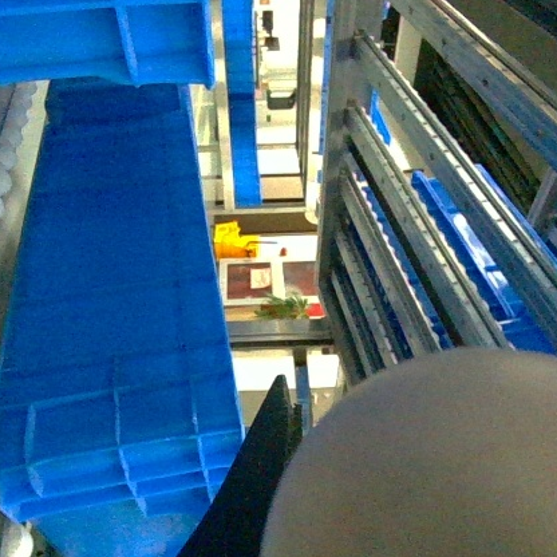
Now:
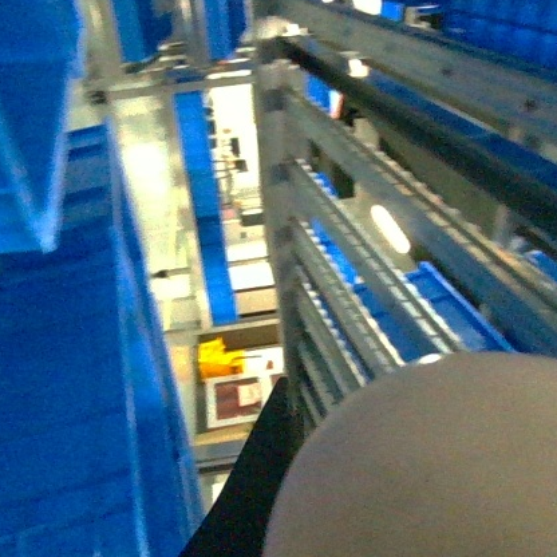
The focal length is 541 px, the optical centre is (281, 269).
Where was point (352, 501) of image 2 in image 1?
on the gripper
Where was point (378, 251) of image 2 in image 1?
[455, 145]
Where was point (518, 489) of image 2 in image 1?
on the gripper
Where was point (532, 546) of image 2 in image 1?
on the gripper
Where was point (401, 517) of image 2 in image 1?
on the gripper
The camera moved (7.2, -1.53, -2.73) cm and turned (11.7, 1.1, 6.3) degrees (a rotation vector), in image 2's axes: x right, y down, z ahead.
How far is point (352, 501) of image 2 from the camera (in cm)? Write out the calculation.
Match in image 1: it moves with the camera, so can't triangulate
Depth ≈ 7.2 cm
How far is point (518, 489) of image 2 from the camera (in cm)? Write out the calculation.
Match in image 1: it moves with the camera, so can't triangulate
Depth ≈ 6.6 cm
